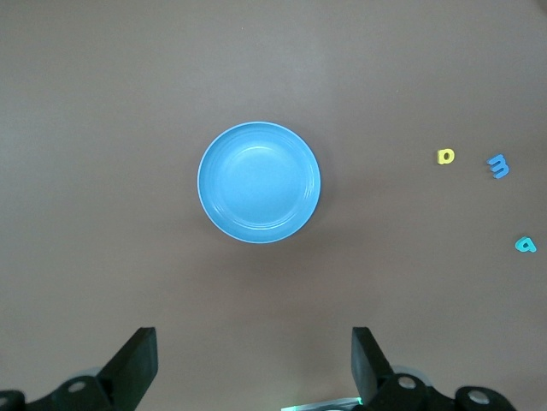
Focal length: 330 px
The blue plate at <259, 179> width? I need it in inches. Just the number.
7.7
